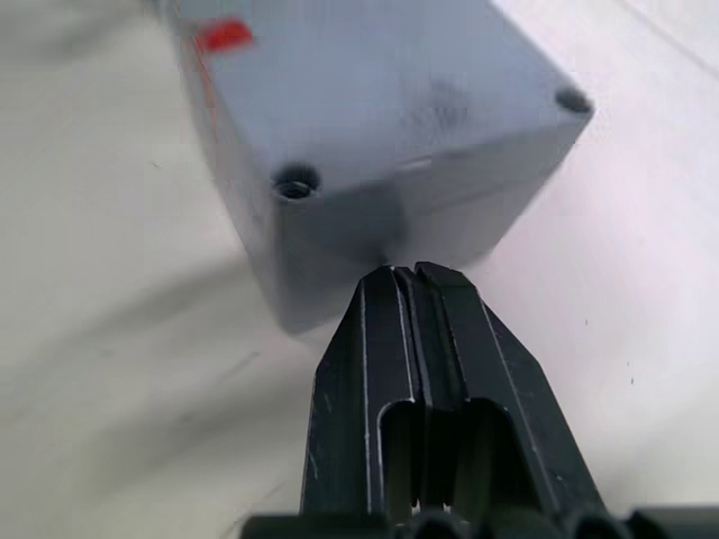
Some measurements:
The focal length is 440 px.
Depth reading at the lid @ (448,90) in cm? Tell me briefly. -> The z-distance from the camera to the lid @ (448,90) is 8.1 centimetres.
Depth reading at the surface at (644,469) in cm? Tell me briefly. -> The z-distance from the camera to the surface at (644,469) is 10.2 centimetres.
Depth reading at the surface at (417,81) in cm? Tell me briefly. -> The z-distance from the camera to the surface at (417,81) is 8.1 centimetres.
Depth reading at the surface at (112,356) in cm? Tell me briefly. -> The z-distance from the camera to the surface at (112,356) is 9.8 centimetres.
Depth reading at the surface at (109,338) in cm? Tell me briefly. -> The z-distance from the camera to the surface at (109,338) is 9.9 centimetres.
